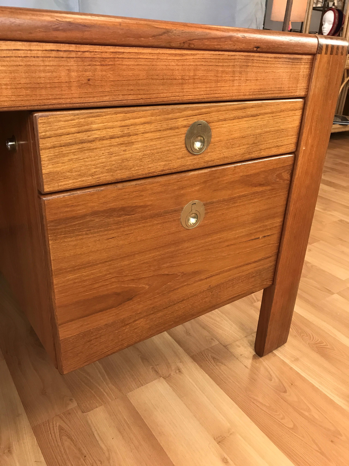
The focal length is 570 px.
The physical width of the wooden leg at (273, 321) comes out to 64 mm.
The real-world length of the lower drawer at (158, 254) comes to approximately 391 mm.
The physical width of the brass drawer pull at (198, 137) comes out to 51 mm.
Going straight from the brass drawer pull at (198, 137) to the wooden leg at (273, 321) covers 473 mm.
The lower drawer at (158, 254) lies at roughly 865 mm from the camera.
